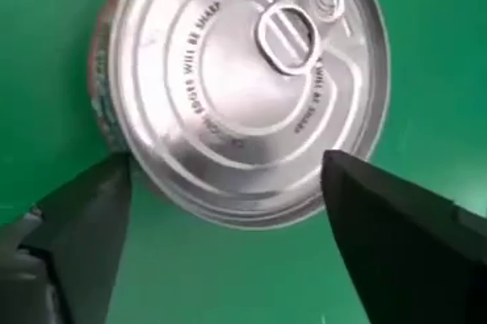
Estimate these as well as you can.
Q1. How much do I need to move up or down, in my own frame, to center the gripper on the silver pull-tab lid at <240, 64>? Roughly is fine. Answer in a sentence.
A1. In the gripper's frame, the silver pull-tab lid at <240, 64> sits relative to its pointing line, up or down, at 26 millimeters up.

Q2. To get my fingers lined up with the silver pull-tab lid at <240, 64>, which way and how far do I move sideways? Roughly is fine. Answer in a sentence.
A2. Seen from the wrist camera, the silver pull-tab lid at <240, 64> is offset from the fingertips by 5 millimeters right.

